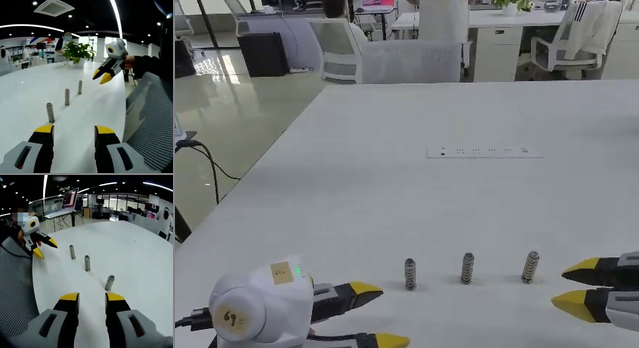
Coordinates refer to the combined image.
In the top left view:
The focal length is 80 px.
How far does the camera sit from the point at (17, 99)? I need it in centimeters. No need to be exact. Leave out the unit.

23

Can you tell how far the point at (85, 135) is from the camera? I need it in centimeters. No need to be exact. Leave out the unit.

15

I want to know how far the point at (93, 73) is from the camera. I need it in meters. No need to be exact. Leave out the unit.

0.71

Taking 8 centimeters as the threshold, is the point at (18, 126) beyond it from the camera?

yes

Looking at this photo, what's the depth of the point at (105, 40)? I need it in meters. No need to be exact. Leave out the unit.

4.31

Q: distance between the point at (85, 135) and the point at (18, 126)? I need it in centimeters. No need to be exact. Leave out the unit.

18

